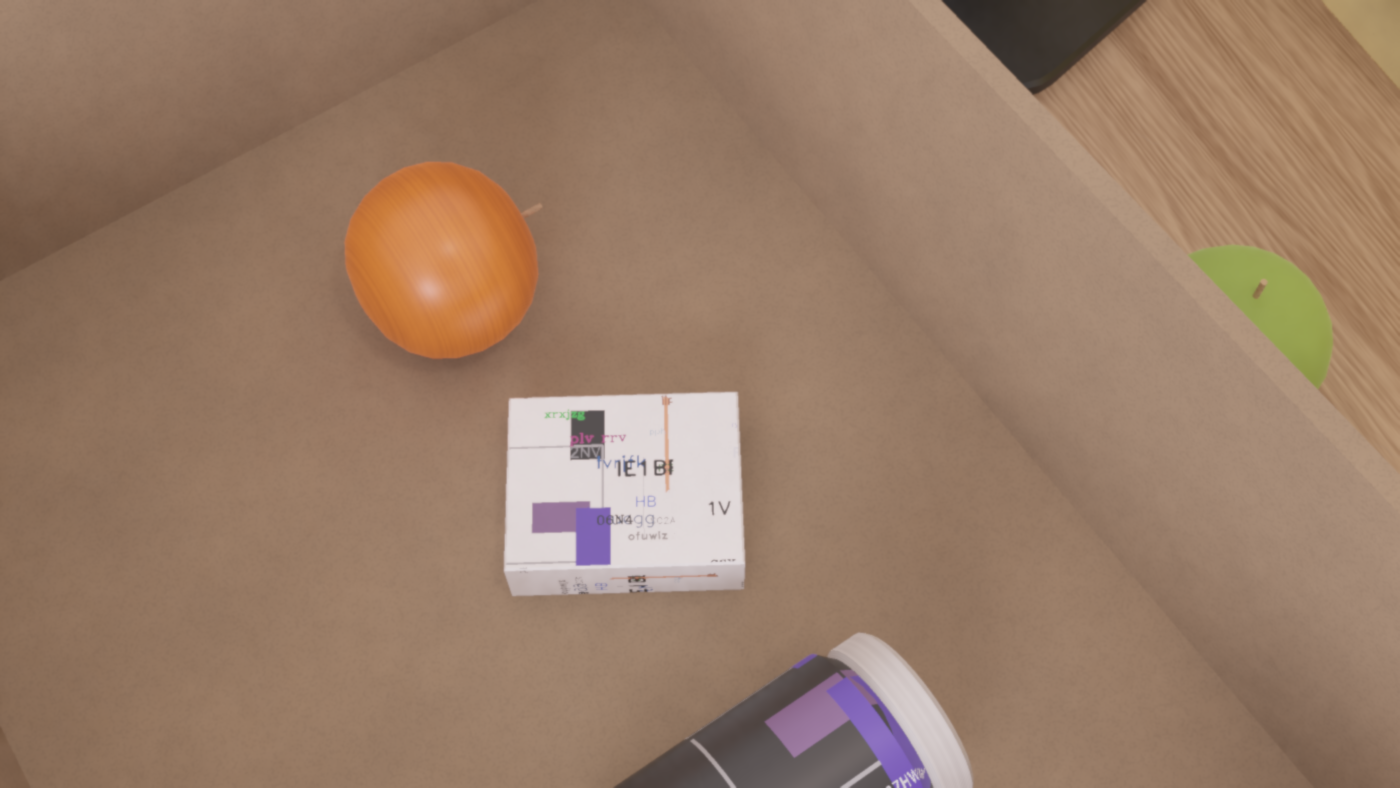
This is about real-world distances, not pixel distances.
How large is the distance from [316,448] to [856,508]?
21.6 centimetres

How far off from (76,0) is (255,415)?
0.172 metres

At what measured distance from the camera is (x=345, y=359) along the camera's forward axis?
0.663 metres

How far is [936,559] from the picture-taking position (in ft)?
2.037

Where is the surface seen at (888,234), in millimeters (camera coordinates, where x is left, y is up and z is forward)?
(-75, 64, 645)

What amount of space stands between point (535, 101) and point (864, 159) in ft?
0.564

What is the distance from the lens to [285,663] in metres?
0.604

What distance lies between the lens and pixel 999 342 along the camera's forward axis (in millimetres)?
610

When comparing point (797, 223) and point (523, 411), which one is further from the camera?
point (797, 223)

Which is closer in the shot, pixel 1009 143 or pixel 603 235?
pixel 1009 143

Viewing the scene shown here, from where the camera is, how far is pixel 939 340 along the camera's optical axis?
657 millimetres

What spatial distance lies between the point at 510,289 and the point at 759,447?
11.7cm

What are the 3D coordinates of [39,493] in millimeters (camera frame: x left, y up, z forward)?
(261, -39, 637)

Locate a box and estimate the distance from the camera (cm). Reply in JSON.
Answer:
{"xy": [624, 494], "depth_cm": 60.4}

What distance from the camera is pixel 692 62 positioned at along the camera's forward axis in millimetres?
731

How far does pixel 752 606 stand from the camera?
61.3 cm

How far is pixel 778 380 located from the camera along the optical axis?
25.86 inches

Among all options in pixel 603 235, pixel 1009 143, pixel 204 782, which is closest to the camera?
pixel 1009 143
